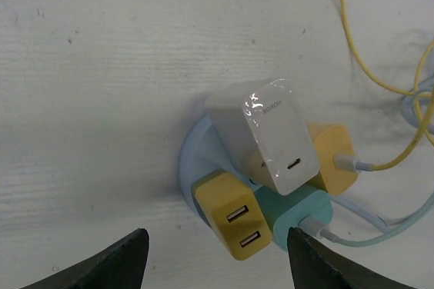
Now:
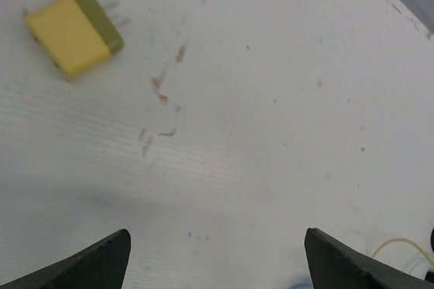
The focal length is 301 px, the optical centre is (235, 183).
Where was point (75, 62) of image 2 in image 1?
out of view
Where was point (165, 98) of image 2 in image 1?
out of view
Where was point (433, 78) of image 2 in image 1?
out of view
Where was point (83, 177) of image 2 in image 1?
out of view
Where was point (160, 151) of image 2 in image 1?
out of view
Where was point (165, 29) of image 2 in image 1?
out of view
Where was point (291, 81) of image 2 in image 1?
out of view
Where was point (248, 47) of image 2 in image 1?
out of view
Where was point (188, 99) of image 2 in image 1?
out of view
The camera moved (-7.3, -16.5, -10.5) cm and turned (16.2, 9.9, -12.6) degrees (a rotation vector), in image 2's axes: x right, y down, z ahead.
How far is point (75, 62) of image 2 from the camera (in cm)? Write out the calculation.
Match in image 1: out of view, so can't triangulate
Depth by eye ≈ 18.9 cm
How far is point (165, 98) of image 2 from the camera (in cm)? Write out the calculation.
Match in image 1: out of view, so can't triangulate
Depth by eye ≈ 24.5 cm
